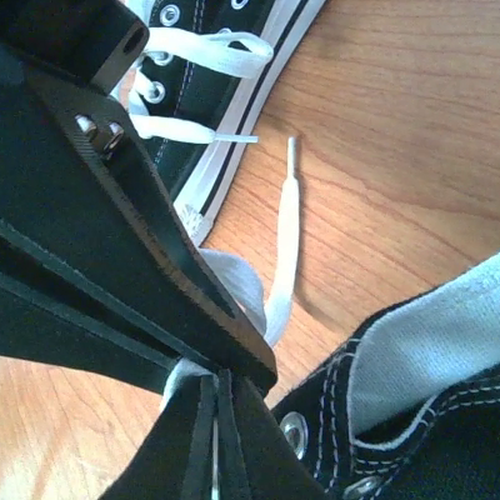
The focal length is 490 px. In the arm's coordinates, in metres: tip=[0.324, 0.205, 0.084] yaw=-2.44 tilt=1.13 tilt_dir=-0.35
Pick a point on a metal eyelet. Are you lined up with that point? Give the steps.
Metal eyelet: pixel (293, 424)
Going straight down, the gripper lands at: (406, 422)
Gap right in the picture ≈ 0.006 m, ignoring height (the point only appears left of the landing spot because of the viewpoint)
Gap up in the picture ≈ -0.004 m
Picture right, in the arm's axes = (cos(yaw), sin(yaw)) = (cos(-2.44), sin(-2.44)) = (-0.764, -0.645)
Picture up, in the arm's axes = (-sin(yaw), cos(yaw)) = (0.645, -0.764)
Move = gap right × picture right + gap up × picture up = 0.006 × (-0.764, -0.645) + (-0.004) × (0.645, -0.764) = (-0.007, -0.001) m
Goal = tip + move = (0.324, 0.205) + (-0.007, -0.001) = (0.317, 0.204) m
Distance to move = √((-0.007)² + (-0.001)²) = 0.007 m
Lined up (within 0.02 m)? 0.007 < 0.02, so yes
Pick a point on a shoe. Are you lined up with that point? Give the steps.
Shoe: pixel (229, 21)
Going straight down, the gripper lands at: (406, 422)
Gap right in the picture ≈ -0.032 m
Gap up in the picture ≈ 0.158 m
Picture right, in the arm's axes = (cos(yaw), sin(yaw)) = (cos(-2.44), sin(-2.44)) = (-0.764, -0.645)
Picture up, in the arm's axes = (-sin(yaw), cos(yaw)) = (0.645, -0.764)
Move = gap right × picture right + gap up × picture up = -0.032 × (-0.764, -0.645) + 0.158 × (0.645, -0.764) = (0.126, -0.100) m
Goal = tip + move = (0.324, 0.205) + (0.126, -0.100) = (0.450, 0.105) m
Distance to move = √(0.126² + (-0.100)²) = 0.161 m
Lined up (within 0.02 m)? 0.161 ≥ 0.02, so no
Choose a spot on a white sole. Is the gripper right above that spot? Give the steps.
White sole: pixel (201, 193)
Going straight down, the gripper lands at: (406, 422)
Gap right in the picture ≈ -0.070 m
Gap up in the picture ≈ 0.098 m
Picture right, in the arm's axes = (cos(yaw), sin(yaw)) = (cos(-2.44), sin(-2.44)) = (-0.764, -0.645)
Picture up, in the arm's axes = (-sin(yaw), cos(yaw)) = (0.645, -0.764)
Move = gap right × picture right + gap up × picture up = -0.070 × (-0.764, -0.645) + 0.098 × (0.645, -0.764) = (0.117, -0.030) m
Goal = tip + move = (0.324, 0.205) + (0.117, -0.030) = (0.441, 0.175) m
Distance to move = √(0.117² + (-0.030)²) = 0.121 m
Lined up (within 0.02 m)? 0.121 ≥ 0.02, so no
